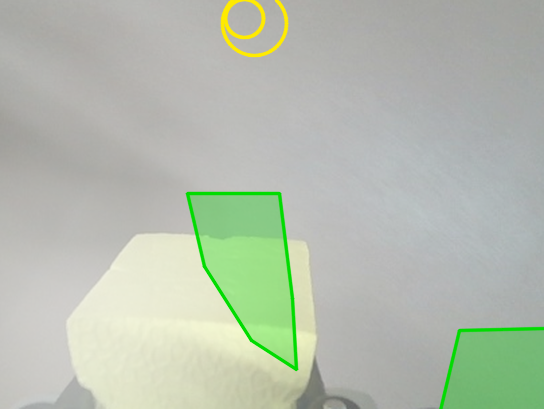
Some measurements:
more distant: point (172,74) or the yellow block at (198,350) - Point (172,74)
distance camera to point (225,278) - 143 mm
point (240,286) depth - 139 mm
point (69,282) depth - 304 mm
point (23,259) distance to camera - 301 mm
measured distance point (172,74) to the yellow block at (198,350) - 209 mm
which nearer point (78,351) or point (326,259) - Point (78,351)
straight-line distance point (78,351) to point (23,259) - 207 mm
